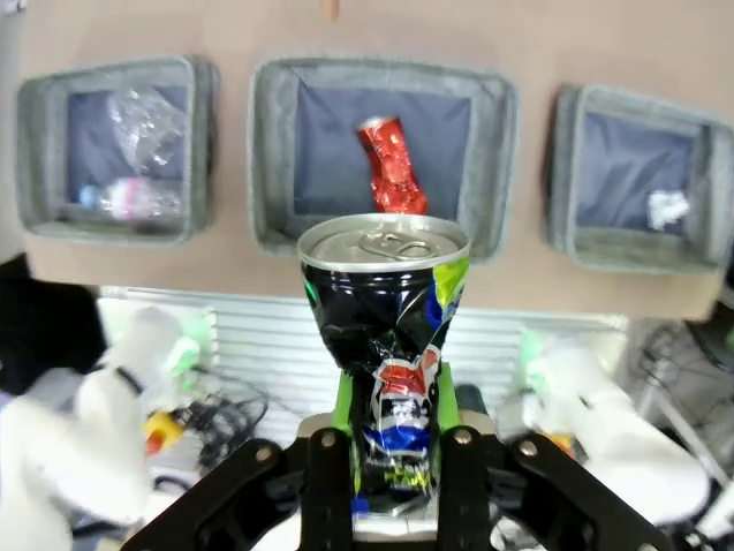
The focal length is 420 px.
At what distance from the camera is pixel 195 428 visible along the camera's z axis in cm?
82.2

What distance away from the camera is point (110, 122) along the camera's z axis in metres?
0.46

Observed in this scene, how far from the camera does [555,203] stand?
1.562ft

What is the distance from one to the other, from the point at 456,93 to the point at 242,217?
0.31m

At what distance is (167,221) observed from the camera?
0.48m

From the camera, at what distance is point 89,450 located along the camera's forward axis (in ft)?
1.39

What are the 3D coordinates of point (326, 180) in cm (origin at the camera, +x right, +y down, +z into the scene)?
(-4.9, -11.6, 50.2)

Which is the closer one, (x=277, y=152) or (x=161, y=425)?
(x=277, y=152)

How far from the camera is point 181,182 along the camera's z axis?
0.48 metres

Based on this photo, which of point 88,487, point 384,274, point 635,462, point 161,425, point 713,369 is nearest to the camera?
point 384,274

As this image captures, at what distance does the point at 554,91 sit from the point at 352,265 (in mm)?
488

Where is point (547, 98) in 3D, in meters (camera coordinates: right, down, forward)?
(0.229, -0.226, 0.466)

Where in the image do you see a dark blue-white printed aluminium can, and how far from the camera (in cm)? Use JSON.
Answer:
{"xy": [390, 333], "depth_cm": 11.5}

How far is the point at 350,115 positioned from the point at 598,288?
43.1 cm

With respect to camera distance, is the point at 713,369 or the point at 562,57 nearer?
the point at 562,57

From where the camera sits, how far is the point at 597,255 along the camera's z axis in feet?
1.62

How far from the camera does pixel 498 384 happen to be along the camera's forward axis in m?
0.79

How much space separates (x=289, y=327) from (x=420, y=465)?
631mm
